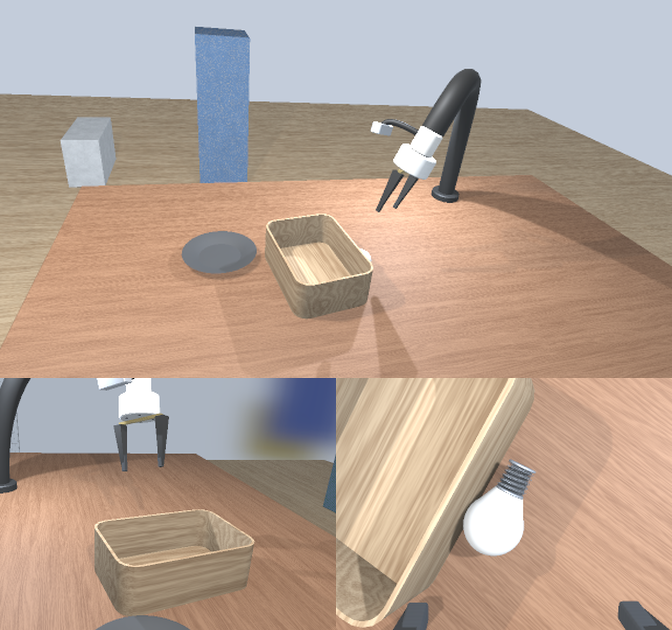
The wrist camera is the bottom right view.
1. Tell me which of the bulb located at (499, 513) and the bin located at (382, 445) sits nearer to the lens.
the bulb
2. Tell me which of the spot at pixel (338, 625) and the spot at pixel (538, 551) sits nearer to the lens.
the spot at pixel (538, 551)
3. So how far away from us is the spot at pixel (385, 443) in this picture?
34.0 cm
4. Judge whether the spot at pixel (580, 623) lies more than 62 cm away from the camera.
nope
